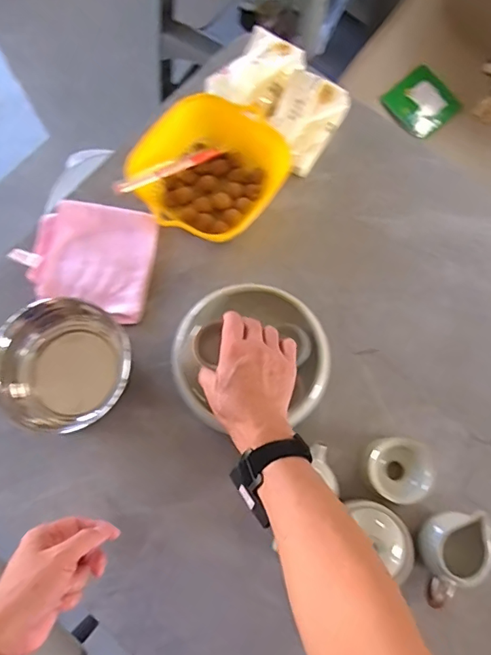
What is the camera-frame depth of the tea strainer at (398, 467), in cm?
59.9
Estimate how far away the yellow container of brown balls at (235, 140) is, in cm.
68.7
